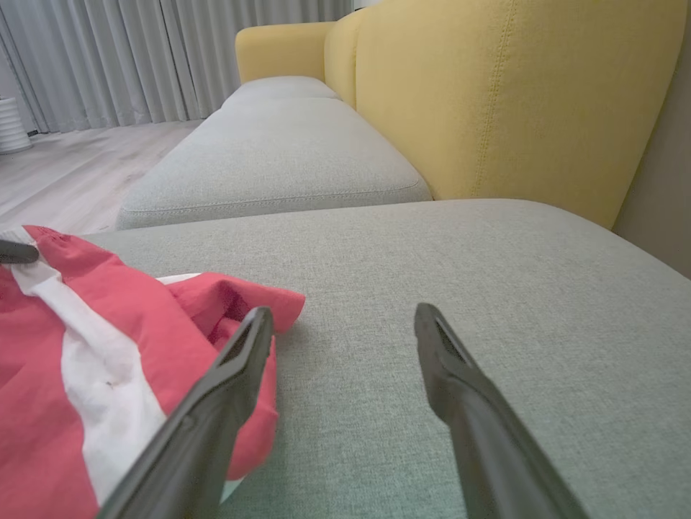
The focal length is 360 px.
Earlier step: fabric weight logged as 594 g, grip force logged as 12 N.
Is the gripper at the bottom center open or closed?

The gripper is open.

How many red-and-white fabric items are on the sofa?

There is one red-and-white fabric item.

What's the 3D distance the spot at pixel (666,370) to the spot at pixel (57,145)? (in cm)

I'd say 358.8 centimetres.

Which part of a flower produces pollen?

The anther

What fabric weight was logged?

The logged fabric weight was 594 g.

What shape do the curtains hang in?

The curtains hang in wavy vertical folds.

